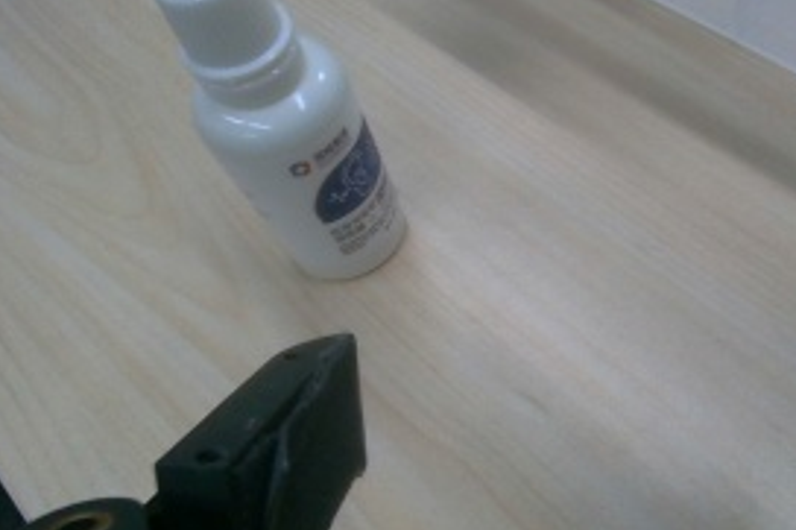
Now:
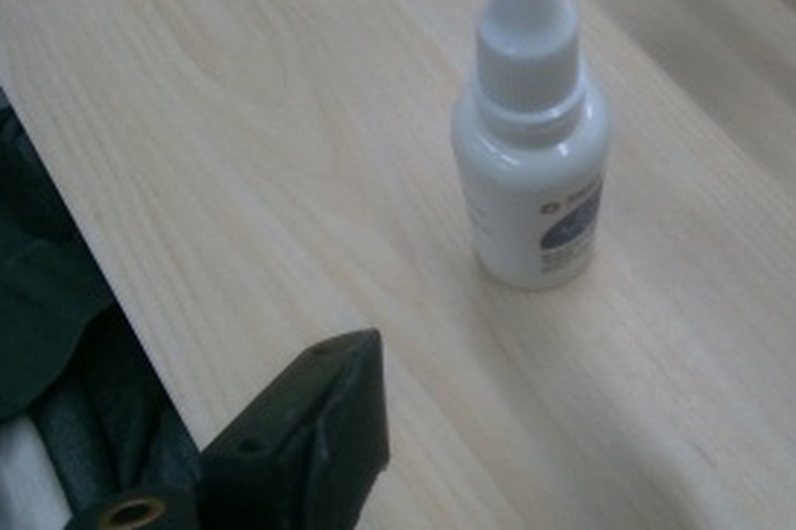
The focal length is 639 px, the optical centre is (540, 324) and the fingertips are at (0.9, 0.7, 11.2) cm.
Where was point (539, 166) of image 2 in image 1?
[281, 126]
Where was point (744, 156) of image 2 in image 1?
[545, 120]
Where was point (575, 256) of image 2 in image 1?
[371, 231]
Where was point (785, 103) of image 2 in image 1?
[580, 69]
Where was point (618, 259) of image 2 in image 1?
[431, 235]
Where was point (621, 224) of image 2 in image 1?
[432, 201]
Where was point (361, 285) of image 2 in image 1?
[179, 308]
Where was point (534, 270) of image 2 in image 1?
[334, 253]
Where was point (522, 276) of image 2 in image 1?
[329, 264]
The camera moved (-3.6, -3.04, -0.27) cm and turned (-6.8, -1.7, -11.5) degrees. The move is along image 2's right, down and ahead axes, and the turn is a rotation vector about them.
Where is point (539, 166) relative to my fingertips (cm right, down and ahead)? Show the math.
In image 1: (281, 126)
Lens distortion: small
Without the rotation = (281, 126) rotated by (6.8, 1.7, 11.5) degrees = (344, -6)
Parallax in x = 344 − 539 = -195 px
Pixels from centre = 344 − 540 = -196 px
Depth = (focal length × move right − pixels from centre × move ahead) / parallax = (639 × (-3.6) − (-196) × (-0.27)) / (-195) = (-2300.4 − 52.92) / (-195) = -2353.32 / (-195) = 12.1 cm
Right of the camera = (x − centre x) × depth / focal length = (539 − 540) × 12.1 / 639 = 0.0 cm
Down from the camera = (y − centre y) × depth / focal length = (166 − 324) × 12.1 / 639 = -3.0 cm
Offset = (right, down, depth) − fingertips = (0.0, -3.0, 12.1) − (0.9, 0.7, 11.2) = (-0.9, -3.7, 0.9) cm
Between the fingers? no
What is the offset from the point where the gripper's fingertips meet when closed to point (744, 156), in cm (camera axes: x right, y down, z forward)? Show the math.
In image 1: (545, 120)
Lens distortion: small
Without the rotation = (545, 120) rotated by (6.8, 1.7, 11.5) degrees = (615, 40)
Parallax in x = 615 − 744 = -129 px
Pixels from centre = 615 − 540 = 75 px
Depth = (focal length × move right − pixels from centre × move ahead) / parallax = (639 × (-3.6) − 75 × (-0.27)) / (-129) = (-2300.4 − (-20.25)) / (-129) = -2280.15 / (-129) = 17.7 cm
Right of the camera = (x − centre x) × depth / focal length = (744 − 540) × 17.7 / 639 = 5.7 cm
Down from the camera = (y − centre y) × depth / focal length = (156 − 324) × 17.7 / 639 = -4.7 cm
Offset = (right, down, depth) − fingertips = (5.7, -4.7, 17.7) − (0.9, 0.7, 11.2) = (4.8, -5.4, 6.5) cm
Between the fingers? no
